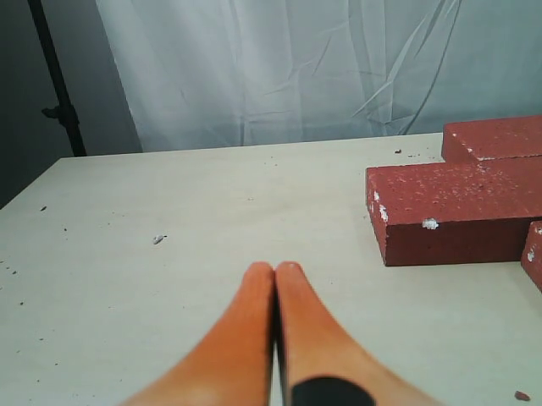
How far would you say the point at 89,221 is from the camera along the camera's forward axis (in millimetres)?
544

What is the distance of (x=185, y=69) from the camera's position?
2.296 feet

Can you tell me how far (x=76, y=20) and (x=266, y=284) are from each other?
28.82 inches

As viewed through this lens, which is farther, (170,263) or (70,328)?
(170,263)

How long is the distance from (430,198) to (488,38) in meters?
0.373

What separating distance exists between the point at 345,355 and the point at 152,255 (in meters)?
0.422

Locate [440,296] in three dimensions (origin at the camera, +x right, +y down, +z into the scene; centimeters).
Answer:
(15.1, 10.0, 37.1)

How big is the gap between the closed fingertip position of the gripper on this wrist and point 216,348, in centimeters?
4.6

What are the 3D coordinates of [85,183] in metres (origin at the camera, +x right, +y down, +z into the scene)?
(-0.283, -0.001, 0.645)

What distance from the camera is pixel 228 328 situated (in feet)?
0.266

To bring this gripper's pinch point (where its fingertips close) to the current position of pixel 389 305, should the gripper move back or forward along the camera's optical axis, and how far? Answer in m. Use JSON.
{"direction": "forward", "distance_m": 0.247}

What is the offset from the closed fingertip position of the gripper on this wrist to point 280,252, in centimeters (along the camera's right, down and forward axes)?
(1.0, 4.2, 32.7)

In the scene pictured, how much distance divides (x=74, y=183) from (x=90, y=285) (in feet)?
0.881

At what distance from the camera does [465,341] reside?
328 mm

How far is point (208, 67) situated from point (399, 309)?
49.7cm

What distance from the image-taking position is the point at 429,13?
2.081 ft

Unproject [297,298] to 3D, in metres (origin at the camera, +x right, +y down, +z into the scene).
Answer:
(0.006, 0.026, 0.093)

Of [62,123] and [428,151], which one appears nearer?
[428,151]

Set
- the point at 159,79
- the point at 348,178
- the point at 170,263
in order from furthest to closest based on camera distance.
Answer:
the point at 159,79
the point at 348,178
the point at 170,263

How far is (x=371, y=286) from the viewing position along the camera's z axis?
1.278 ft

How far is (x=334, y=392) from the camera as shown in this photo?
0.060 meters

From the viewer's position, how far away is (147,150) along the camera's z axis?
777mm

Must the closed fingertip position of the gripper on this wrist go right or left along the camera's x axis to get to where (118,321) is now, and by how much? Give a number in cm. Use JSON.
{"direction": "left", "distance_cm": 13.9}

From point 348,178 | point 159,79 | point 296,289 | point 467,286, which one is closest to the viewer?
point 296,289

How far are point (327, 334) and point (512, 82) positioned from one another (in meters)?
0.733

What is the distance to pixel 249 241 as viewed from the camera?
0.470 m

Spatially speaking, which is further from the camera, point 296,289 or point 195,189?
point 195,189
